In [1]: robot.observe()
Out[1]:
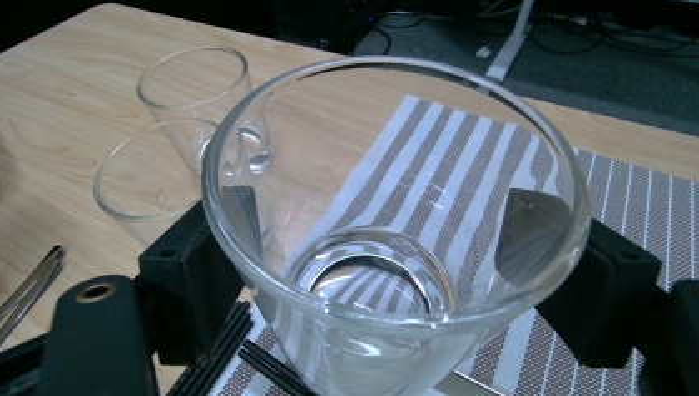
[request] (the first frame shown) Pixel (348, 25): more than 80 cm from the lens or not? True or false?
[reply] True
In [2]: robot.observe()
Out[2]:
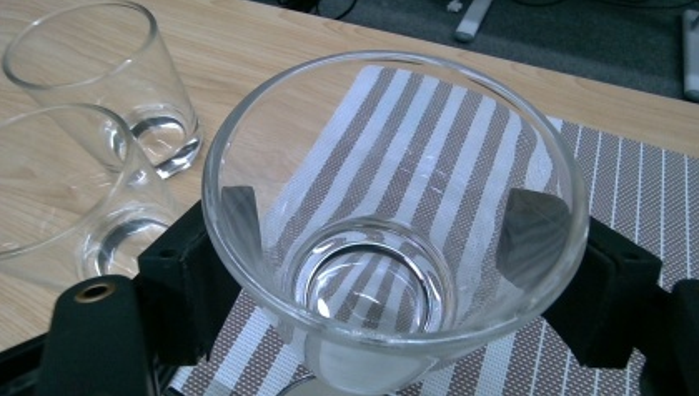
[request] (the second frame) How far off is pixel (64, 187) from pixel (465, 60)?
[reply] Roughly 28 cm
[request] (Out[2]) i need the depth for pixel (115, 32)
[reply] Roughly 21 cm
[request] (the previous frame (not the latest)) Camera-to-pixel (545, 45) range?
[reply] Roughly 154 cm
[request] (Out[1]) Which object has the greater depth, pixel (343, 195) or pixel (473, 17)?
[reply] Pixel (473, 17)
